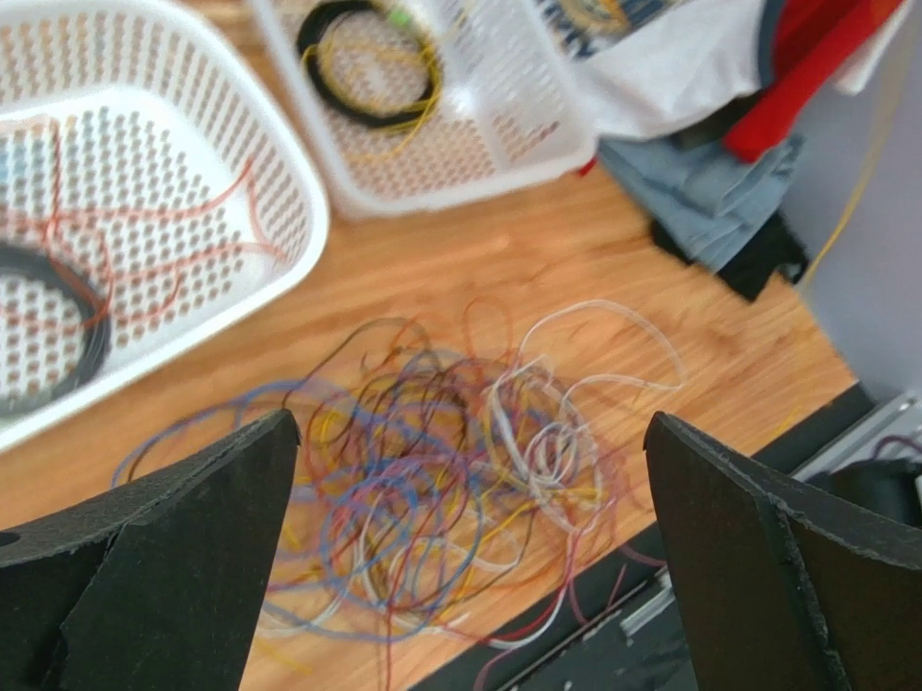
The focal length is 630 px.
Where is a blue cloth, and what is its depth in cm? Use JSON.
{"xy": [711, 195], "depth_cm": 68.2}
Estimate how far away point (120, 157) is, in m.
0.465
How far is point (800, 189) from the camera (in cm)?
75.7
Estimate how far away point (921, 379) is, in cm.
73.3
